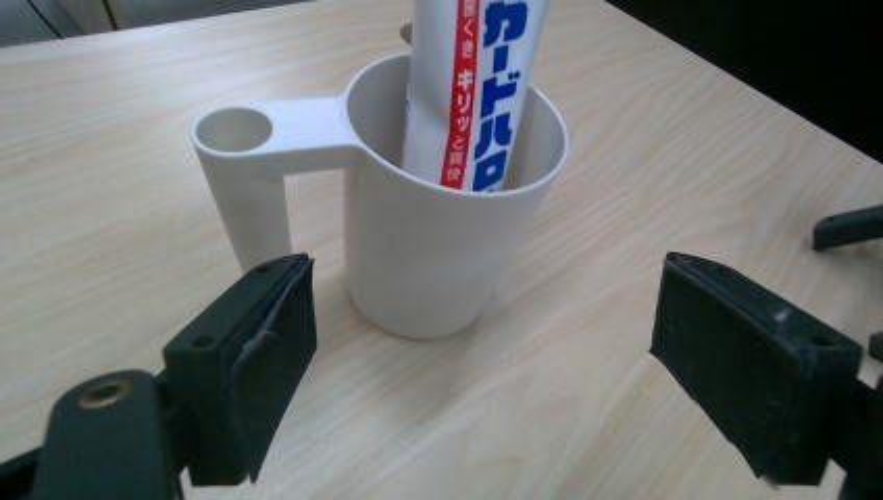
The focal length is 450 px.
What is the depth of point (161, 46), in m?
0.300
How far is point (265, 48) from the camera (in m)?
0.321
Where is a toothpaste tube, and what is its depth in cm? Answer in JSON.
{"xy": [475, 36], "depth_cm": 13.1}
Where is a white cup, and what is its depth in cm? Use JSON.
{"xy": [430, 234], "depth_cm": 14.1}
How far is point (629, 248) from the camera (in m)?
0.264
